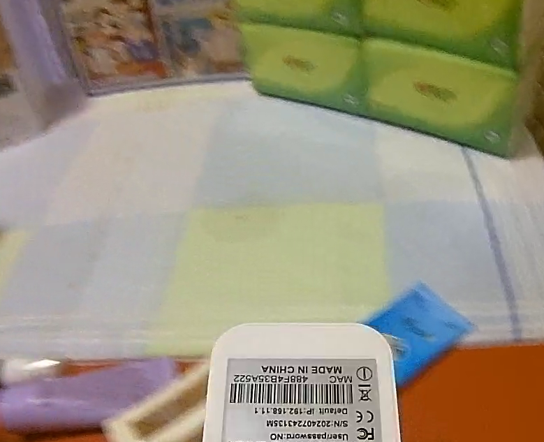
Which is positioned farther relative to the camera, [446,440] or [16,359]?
[16,359]

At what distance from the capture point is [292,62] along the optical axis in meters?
0.48

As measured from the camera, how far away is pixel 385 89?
0.43 metres

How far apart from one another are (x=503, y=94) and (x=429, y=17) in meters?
0.08

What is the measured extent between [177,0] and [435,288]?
0.40 m

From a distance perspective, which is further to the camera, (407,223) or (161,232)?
(161,232)

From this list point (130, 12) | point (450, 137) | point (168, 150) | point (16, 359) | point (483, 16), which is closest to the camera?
point (16, 359)

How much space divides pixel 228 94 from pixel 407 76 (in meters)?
0.21

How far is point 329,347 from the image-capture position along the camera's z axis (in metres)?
0.14

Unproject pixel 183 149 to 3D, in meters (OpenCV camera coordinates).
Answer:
(-0.082, -0.068, 0.480)

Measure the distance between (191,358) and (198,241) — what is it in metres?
0.10

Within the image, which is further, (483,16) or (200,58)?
(200,58)

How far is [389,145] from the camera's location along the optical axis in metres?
0.44

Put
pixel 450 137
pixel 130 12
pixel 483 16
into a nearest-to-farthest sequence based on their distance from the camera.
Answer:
pixel 483 16 < pixel 450 137 < pixel 130 12

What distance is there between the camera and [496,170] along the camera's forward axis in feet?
1.30

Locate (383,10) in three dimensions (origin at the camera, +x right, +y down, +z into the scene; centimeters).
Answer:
(8.4, -17.1, 38.7)

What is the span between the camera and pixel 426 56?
39.0cm

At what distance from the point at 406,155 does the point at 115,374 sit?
283mm

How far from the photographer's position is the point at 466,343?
0.28 m

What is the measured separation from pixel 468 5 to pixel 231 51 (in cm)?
27.9

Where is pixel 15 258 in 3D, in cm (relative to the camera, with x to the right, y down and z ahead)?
(-21.8, 2.3, 40.7)

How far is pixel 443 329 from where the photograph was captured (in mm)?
287

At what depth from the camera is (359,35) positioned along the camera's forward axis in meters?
0.42
